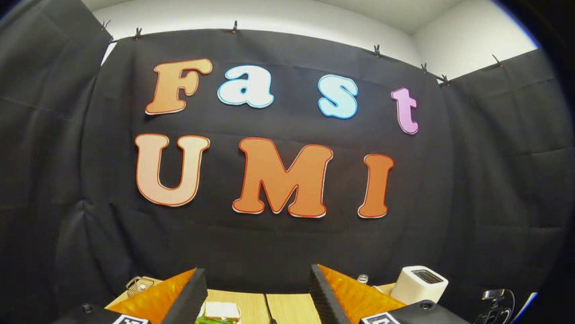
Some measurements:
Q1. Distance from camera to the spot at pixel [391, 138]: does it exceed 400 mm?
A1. yep

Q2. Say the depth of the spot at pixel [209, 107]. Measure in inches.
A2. Approximately 30.4 in.

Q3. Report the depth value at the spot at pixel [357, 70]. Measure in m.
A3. I'd estimate 0.957 m.

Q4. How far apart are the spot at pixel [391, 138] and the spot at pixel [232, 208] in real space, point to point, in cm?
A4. approx 76.7 cm

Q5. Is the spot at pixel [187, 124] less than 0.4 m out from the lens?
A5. nope

